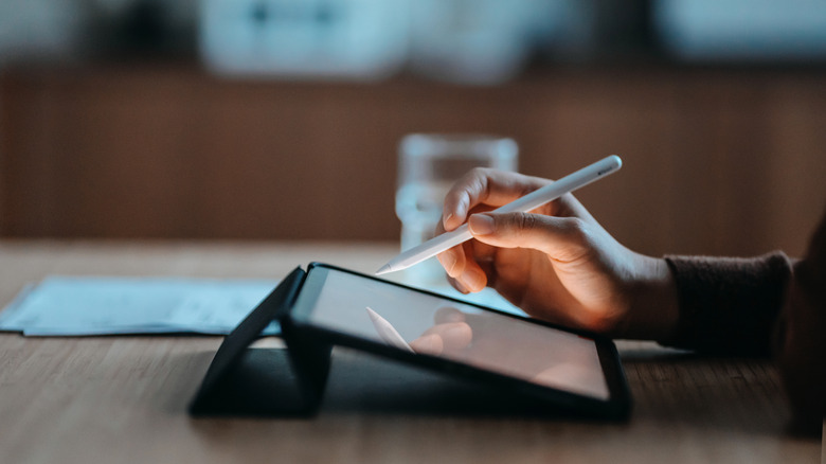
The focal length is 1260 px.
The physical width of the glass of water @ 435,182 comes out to 3.4 inches.
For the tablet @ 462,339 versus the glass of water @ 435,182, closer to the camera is the tablet.
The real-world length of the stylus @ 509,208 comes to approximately 6.2 inches.
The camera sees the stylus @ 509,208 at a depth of 29.6 inches.
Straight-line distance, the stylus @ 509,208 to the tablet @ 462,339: 4.7 inches.
